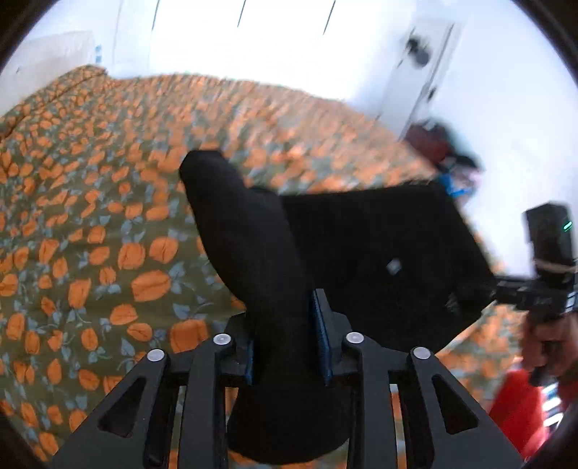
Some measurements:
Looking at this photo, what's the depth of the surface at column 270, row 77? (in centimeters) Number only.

169.6

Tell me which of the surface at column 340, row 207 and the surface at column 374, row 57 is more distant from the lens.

surface at column 374, row 57

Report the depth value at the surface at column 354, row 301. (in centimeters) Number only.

17.7

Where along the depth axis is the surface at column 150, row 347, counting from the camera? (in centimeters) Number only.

18.8

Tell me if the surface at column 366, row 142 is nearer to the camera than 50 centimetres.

no

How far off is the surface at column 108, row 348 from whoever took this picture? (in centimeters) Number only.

16.8

